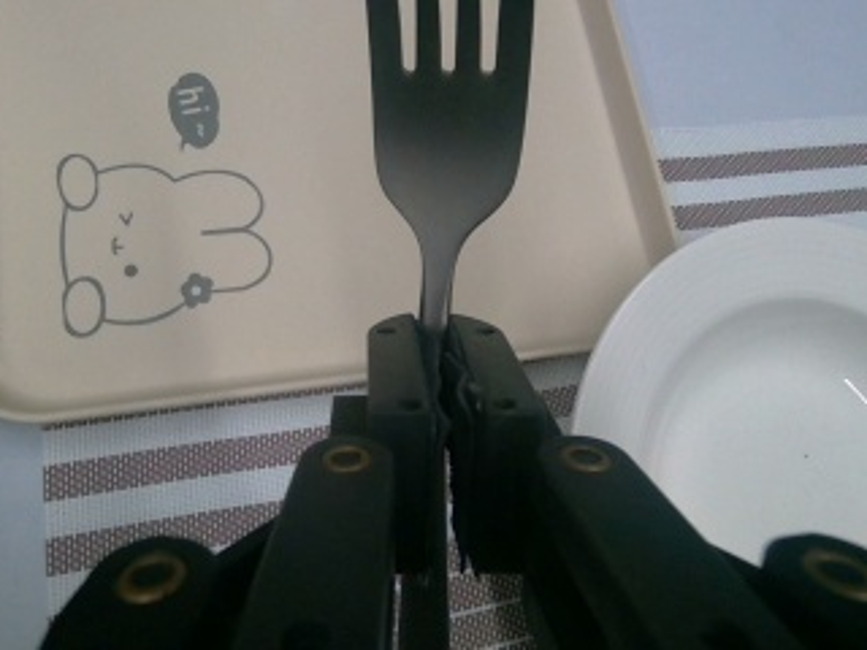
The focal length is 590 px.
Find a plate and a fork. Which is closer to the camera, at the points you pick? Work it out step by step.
Plate: pixel (770, 380), depth ≈ 23.2 cm
Fork: pixel (448, 112), depth ≈ 10.7 cm
Comparison: 10.7 < 23.2
Closer to the camera: fork
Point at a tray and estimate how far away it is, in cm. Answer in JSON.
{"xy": [172, 250], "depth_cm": 21.1}
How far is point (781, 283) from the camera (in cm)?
21.9
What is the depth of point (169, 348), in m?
0.203
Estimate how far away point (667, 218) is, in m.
0.237
